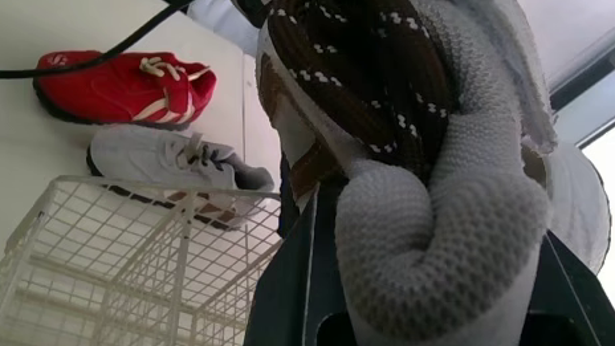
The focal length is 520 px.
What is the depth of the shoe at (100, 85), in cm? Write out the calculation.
Real span ≈ 15.1 cm
Endpoints: (33, 81), (210, 94)
Apparent span = √((210 - 33)² + (94 - 81)²) = 177 px
Distance = focal length × real span / apparent span = 520 × 15.1 / 177 = 44.4 cm
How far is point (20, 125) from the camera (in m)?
0.41
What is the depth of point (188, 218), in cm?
29.3
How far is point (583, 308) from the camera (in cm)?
6.5
